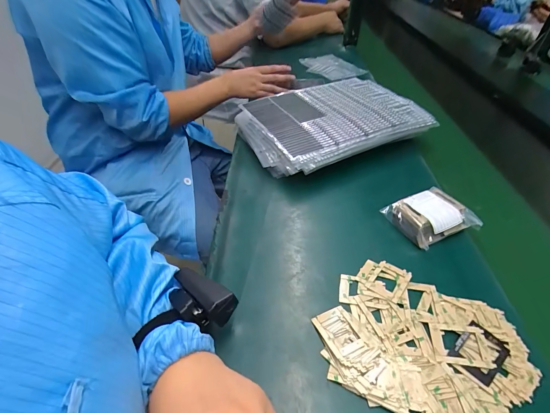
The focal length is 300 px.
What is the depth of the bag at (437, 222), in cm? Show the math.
Endpoints: (380, 210), (482, 225)
True size ~ 14.6 cm
Size in pixels = sqrt((482 - 380)**2 + (225 - 210)**2) = 103 px
Distance from the camera = focal length * true size / size in pixels = 300 * 14.6 / 103 = 42.5 cm
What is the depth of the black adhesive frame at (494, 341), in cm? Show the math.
Endpoints: (458, 335), (502, 370)
True size ~ 5.5 cm
Size in pixels = sqrt((502 - 458)**2 + (370 - 335)**2) = 56 px
Distance from the camera = focal length * true size / size in pixels = 300 * 5.5 / 56 = 29.5 cm
